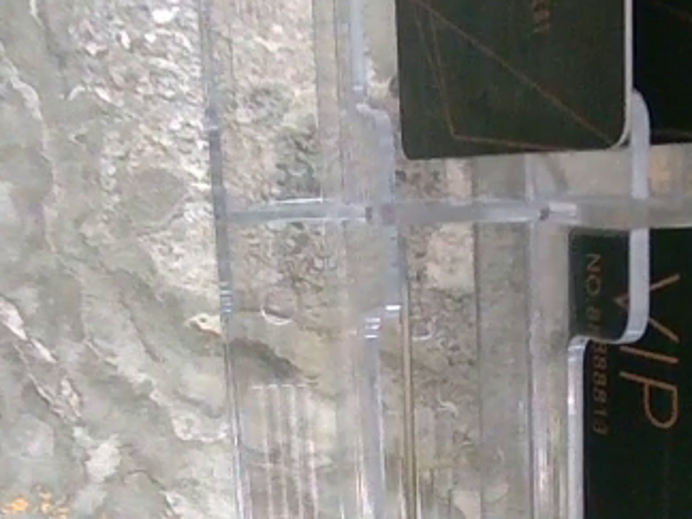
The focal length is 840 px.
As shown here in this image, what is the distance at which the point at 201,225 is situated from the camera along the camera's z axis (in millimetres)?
159

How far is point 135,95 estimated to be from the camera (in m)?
0.16

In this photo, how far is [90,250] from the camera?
0.523 feet

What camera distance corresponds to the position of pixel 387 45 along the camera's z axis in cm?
15.5

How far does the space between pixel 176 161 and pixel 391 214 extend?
41mm

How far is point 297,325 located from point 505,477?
0.05 meters

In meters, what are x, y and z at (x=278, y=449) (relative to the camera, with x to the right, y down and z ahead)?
(-0.013, 0.037, 0.163)

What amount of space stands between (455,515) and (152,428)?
61mm

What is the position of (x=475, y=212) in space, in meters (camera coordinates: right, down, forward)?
(0.024, -0.009, 0.155)

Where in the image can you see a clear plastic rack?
(302, 218)

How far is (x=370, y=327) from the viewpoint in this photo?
16.0cm

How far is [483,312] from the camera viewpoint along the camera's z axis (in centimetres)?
15.8

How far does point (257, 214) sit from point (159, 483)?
0.06 metres

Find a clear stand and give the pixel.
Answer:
[289,327]

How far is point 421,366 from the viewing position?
0.526 ft

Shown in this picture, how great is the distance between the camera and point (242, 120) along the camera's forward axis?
0.16 m
